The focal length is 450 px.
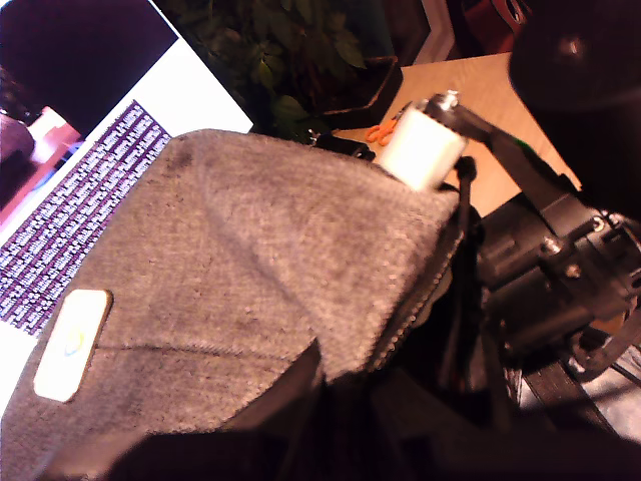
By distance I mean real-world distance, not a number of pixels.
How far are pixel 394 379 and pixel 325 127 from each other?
672 millimetres

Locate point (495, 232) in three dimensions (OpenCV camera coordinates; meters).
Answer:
(0.071, -0.005, 0.191)

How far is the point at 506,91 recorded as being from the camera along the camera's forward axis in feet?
2.027

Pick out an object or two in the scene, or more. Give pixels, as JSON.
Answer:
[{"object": "white cylinder", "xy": [421, 145]}]

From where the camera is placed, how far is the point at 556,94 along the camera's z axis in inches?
5.13

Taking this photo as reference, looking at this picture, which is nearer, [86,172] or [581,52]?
[581,52]

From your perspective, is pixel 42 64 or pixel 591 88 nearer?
pixel 591 88

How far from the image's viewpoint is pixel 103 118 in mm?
501

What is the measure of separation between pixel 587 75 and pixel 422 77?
64.8 cm

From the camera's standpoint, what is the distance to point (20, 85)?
44.3cm

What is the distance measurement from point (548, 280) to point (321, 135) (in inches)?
22.90

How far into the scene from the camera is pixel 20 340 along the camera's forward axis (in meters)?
0.471

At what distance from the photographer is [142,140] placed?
21.10 inches

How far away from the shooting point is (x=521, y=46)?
15.0cm

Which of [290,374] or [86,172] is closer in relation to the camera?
[290,374]

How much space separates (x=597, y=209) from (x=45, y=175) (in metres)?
0.496

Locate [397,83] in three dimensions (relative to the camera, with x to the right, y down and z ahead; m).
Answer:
(0.112, -0.261, 0.731)

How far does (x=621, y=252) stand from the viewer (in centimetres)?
16.7
